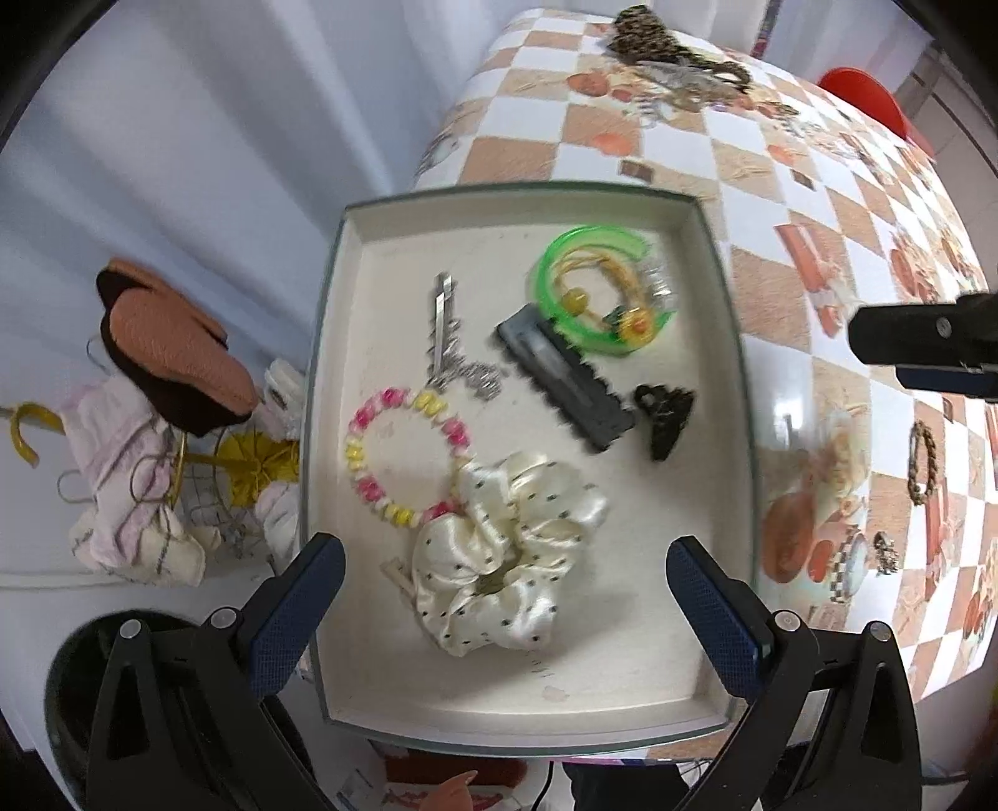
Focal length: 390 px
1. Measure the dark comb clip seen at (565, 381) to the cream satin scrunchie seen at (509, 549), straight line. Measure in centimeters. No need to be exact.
8
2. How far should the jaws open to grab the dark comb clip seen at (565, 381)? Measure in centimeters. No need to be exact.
3
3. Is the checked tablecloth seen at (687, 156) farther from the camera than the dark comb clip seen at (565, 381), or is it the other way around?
checked tablecloth
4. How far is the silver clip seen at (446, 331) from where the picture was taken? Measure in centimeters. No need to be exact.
20
